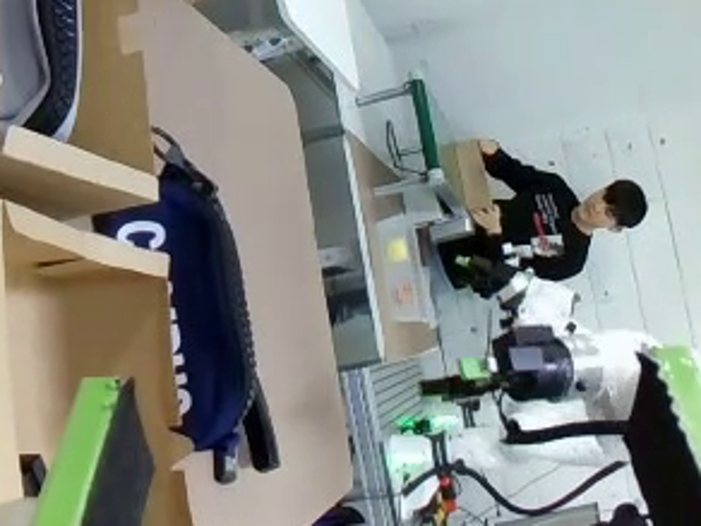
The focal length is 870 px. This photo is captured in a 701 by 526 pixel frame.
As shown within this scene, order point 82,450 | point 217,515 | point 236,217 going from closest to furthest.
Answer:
point 82,450 < point 217,515 < point 236,217

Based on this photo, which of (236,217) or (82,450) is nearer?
(82,450)

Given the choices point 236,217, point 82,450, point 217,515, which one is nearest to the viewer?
point 82,450

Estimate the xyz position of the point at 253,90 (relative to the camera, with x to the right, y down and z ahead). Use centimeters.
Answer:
(-12.5, -22.0, 109.2)

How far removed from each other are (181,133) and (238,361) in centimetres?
26.5

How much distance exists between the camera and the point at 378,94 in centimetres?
230.0

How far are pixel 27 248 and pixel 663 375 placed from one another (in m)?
0.381

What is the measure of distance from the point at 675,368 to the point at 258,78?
3.385ft

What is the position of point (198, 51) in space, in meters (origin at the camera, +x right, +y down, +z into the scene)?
(-0.165, -0.226, 0.909)

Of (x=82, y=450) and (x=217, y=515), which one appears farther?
(x=217, y=515)

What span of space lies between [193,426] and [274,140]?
582mm

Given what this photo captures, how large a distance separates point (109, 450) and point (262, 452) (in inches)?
27.84

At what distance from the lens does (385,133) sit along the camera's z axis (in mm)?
2352

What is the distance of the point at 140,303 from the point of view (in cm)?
54.9

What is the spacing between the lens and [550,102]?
3440 millimetres

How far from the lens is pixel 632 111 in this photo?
3.379 meters

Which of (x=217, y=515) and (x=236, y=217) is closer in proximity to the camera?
(x=217, y=515)

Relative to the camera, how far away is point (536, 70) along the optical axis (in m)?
3.469

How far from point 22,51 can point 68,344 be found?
0.710 ft

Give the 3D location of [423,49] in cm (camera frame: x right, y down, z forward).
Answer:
(30.9, -89.0, 355.9)

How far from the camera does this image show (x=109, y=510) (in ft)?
0.383

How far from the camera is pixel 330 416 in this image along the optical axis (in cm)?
116.8

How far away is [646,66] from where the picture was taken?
3.391 metres
